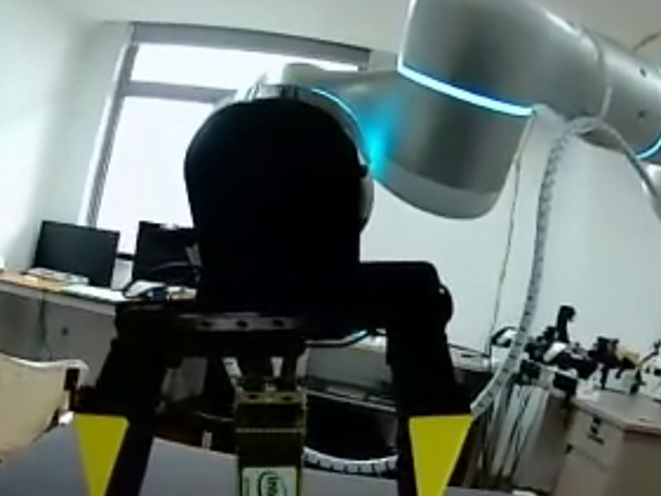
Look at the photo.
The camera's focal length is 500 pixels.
Tell me which of pixel (591, 285) and the module at pixel (264, 487) is more distant from the lens.
Answer:
Pixel (591, 285)
Is it the case that pixel (448, 172) lies farther from the camera than pixel (92, 436)?
Answer:
Yes
Camera-to-pixel (659, 370) range? Roughly is fine.
Answer:
2.5 m
